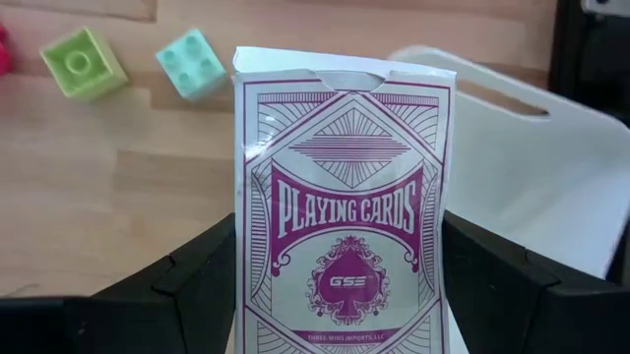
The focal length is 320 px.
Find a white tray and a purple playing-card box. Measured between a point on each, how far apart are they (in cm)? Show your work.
White tray: pixel (536, 168), depth ~ 23.0 cm
Purple playing-card box: pixel (343, 197), depth ~ 8.6 cm
Difference across the image ~ 15.4 cm
Depth difference = 23.0 - 8.6 = 14.4 cm
Straight-line distance = sqrt(difference across the image**2 + depth difference**2) = sqrt(15.4**2 + 14.4**2) = 21.1 cm
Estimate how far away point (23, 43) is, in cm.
21.0
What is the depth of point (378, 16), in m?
0.221
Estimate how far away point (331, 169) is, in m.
0.085
